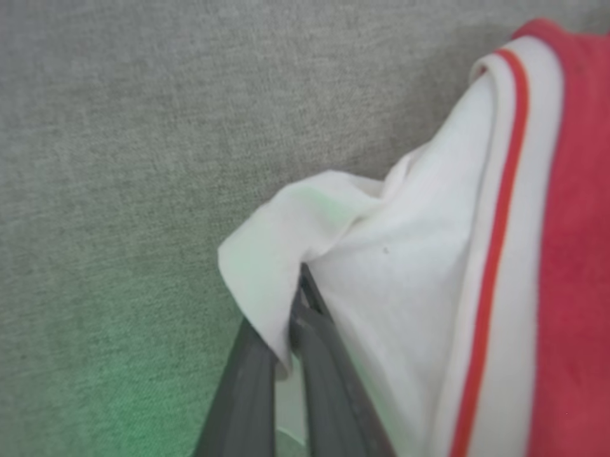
Q: Range to the point at 352,65?
[a] 3.7 inches
[b] 2.1 inches
[c] 6.6 inches
A: [a] 3.7 inches
Q: How far is the point at 28,94 from where the picture was taken?
[a] 1.4 inches
[b] 3.1 inches
[c] 2.1 inches
[d] 4.5 inches
A: [b] 3.1 inches
Q: How far does the camera sit from the point at 171,124?
[a] 1.6 inches
[b] 3.3 inches
[c] 0.8 inches
A: [b] 3.3 inches
Q: How far is the point at 167,73 from me, looking through this camera?
[a] 3.3 inches
[b] 1.5 inches
A: [a] 3.3 inches
Q: Please determine how far apart the point at 238,174 and the point at 575,224 are.
[a] 4.2 inches
[b] 2.1 inches
A: [a] 4.2 inches
Q: What is the depth value of the point at 575,224?
[a] 2.7 inches
[b] 3.9 inches
[c] 5.7 inches
A: [b] 3.9 inches
Q: At what distance from the camera does the point at 238,174 appear?
[a] 3.5 inches
[b] 6.0 inches
A: [a] 3.5 inches
